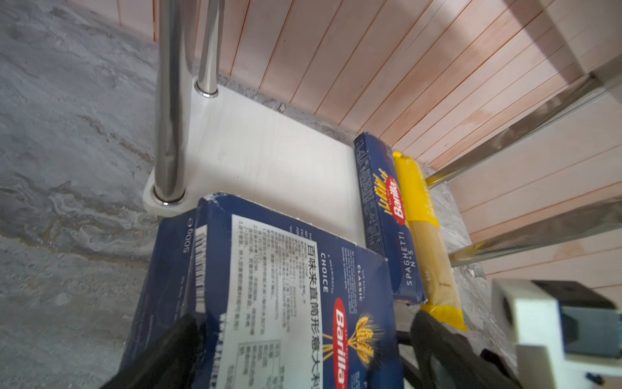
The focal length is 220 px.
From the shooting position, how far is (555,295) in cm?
12.5

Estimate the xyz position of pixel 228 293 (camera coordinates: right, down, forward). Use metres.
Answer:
(-0.032, 0.037, 0.092)

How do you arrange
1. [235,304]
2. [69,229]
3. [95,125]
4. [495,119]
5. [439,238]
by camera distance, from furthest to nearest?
[495,119] → [439,238] → [95,125] → [69,229] → [235,304]

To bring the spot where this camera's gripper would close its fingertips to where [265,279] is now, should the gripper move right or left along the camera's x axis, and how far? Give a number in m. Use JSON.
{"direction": "left", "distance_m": 0.019}

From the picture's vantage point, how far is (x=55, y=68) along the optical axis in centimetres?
27.8

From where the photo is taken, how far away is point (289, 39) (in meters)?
0.418

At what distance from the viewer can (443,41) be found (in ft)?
1.455

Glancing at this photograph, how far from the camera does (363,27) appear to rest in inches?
16.22

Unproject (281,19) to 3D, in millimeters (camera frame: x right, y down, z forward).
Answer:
(-43, -306, 392)

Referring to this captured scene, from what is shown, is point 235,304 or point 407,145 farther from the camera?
point 407,145

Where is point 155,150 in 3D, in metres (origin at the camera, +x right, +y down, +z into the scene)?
(-0.111, -0.035, 0.161)

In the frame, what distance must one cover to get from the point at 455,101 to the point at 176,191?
66.7cm

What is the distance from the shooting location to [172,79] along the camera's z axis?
0.368 feet

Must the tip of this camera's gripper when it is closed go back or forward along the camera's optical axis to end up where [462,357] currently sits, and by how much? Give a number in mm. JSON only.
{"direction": "back", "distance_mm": 27}

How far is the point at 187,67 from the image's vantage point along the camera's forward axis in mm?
116

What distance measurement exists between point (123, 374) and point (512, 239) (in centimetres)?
44.6

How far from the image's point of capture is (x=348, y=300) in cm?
15.4

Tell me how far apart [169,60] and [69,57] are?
33.5cm

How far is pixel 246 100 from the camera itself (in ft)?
1.078

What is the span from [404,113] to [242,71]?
1.382ft

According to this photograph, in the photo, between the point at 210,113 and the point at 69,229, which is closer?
the point at 69,229

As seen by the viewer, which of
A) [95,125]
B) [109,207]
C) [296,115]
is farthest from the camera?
[296,115]

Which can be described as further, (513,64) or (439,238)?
(513,64)

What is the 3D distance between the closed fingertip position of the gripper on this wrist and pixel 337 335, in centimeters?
5.1

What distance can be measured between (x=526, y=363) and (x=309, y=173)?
10.65 inches

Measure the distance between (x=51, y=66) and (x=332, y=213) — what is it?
1.333ft

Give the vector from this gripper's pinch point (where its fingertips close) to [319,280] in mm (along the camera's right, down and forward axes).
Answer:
(10, -5, 41)
